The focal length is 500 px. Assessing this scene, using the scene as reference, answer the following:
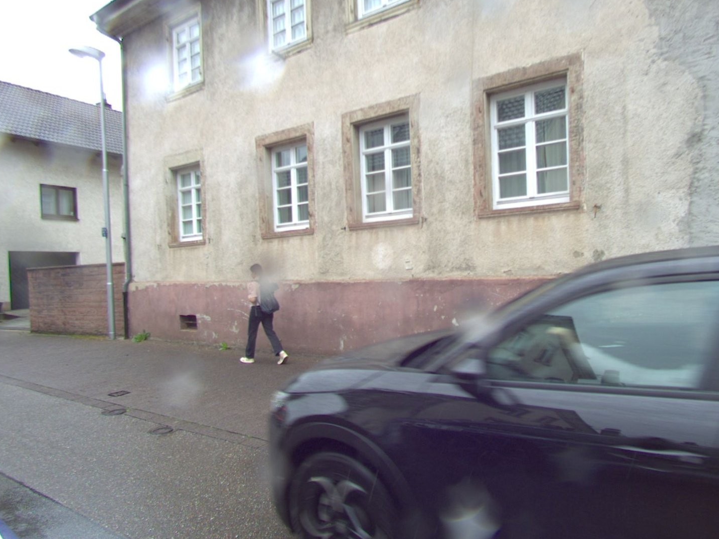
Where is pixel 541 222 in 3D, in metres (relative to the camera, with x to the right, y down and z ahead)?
(2.15, -0.53, 5.81)

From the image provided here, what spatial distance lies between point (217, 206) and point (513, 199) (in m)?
5.67

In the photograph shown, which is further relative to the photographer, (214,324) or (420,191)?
(214,324)

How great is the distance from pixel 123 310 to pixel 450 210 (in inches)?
323

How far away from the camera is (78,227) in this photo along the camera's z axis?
69.3 ft

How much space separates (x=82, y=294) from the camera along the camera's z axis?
499 inches

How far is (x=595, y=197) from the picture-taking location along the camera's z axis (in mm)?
5414

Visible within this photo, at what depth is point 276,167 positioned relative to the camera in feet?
28.9

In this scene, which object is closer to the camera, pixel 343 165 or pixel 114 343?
pixel 343 165

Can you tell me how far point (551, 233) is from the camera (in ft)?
18.7

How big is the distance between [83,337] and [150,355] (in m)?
4.51

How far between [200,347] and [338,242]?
13.1 feet

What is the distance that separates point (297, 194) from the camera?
8.53m

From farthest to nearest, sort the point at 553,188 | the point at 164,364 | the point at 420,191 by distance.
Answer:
1. the point at 164,364
2. the point at 420,191
3. the point at 553,188

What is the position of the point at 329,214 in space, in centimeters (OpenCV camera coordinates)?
(-45, -82, 785)

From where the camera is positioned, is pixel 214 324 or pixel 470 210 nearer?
pixel 470 210

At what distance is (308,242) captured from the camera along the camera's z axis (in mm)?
8097

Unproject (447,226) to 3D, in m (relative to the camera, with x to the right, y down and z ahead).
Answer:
(1.16, -0.56, 6.52)

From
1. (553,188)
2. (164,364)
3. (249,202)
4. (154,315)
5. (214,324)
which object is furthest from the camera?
(154,315)

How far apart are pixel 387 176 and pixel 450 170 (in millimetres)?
1636

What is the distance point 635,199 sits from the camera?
5150mm

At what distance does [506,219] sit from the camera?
6.06 m

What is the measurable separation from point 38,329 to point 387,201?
10904 millimetres
